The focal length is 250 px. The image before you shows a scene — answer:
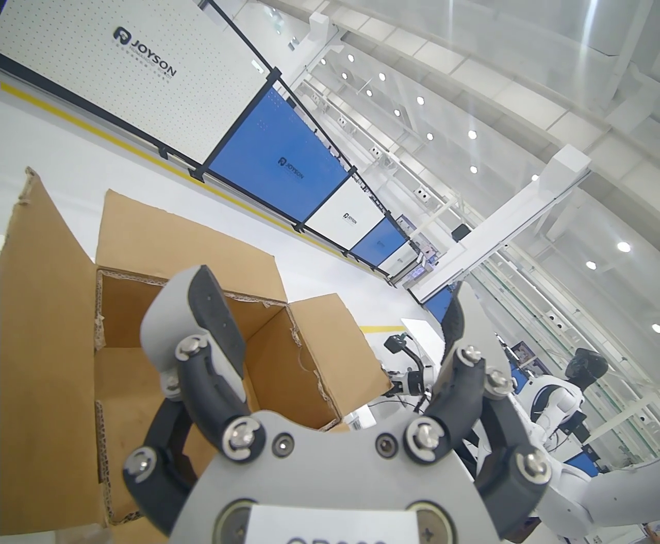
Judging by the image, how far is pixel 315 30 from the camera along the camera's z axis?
678.4 centimetres

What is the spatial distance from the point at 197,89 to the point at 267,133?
0.665 meters

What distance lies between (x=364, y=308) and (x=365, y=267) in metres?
1.954

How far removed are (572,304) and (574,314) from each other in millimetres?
328

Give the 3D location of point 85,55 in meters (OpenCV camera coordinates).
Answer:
(-1.569, -1.358, 1.341)

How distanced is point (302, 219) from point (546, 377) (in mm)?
3052

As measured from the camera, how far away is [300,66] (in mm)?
7107

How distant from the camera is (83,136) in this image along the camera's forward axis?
57.46 inches

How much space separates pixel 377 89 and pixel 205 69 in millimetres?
8371

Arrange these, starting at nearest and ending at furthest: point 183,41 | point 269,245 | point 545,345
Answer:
point 183,41 → point 269,245 → point 545,345

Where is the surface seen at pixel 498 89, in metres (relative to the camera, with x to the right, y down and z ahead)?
(4.370, -4.957, 6.264)

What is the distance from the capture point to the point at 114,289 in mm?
275

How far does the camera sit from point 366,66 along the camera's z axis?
26.319 feet

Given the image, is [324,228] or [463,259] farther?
[463,259]

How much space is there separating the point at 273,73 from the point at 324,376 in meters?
2.424

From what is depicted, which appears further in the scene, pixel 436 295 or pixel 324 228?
pixel 436 295

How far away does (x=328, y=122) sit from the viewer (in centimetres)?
787.1

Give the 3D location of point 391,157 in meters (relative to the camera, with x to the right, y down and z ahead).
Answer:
(1.823, -3.799, 8.083)

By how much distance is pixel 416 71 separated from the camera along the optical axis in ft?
24.783

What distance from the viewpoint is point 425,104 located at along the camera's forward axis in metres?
7.797

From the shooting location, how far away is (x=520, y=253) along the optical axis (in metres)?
7.891

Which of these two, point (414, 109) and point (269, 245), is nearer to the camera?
point (269, 245)

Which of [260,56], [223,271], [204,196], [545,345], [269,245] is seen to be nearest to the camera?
[223,271]
